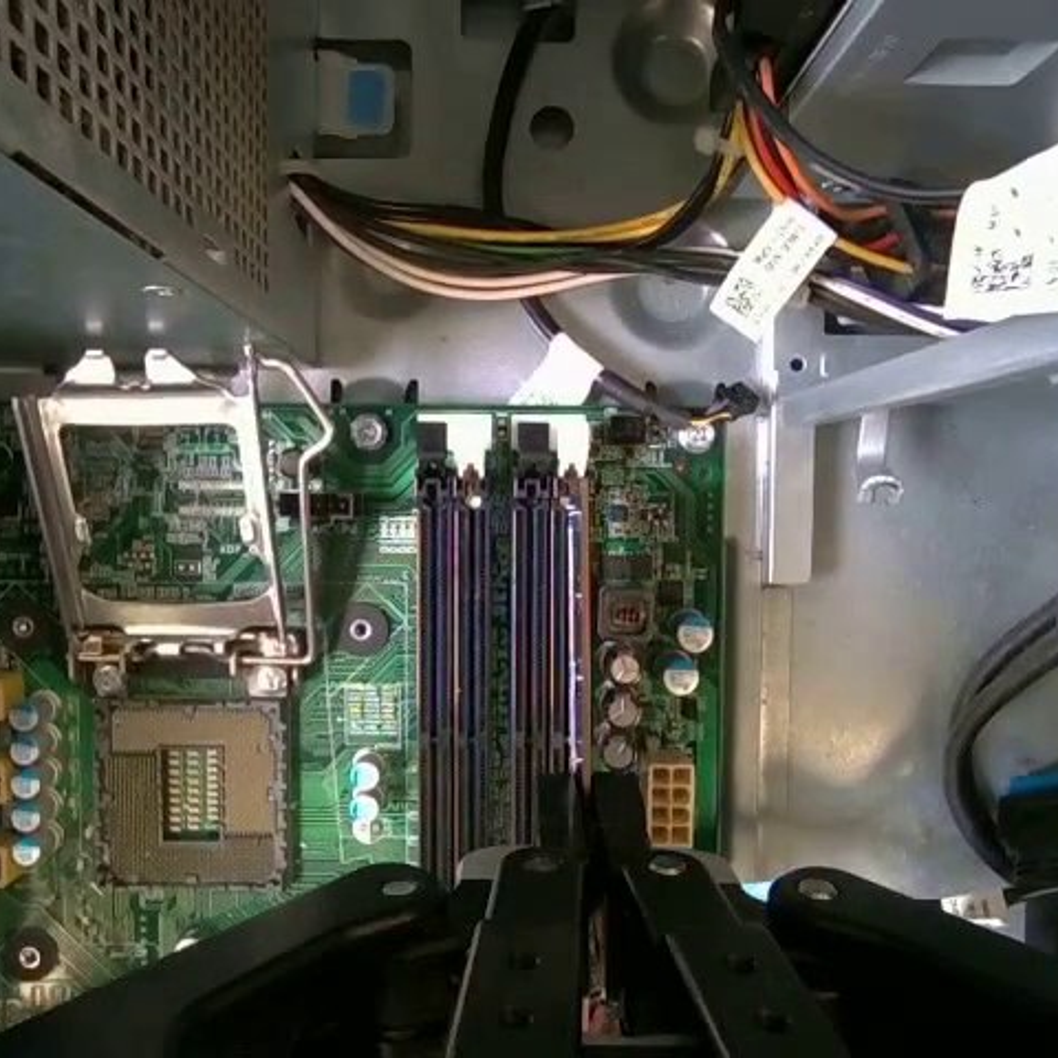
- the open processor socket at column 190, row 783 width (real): 4.0 cm
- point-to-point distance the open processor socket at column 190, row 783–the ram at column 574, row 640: 9.1 cm
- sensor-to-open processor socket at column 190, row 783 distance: 19.3 cm
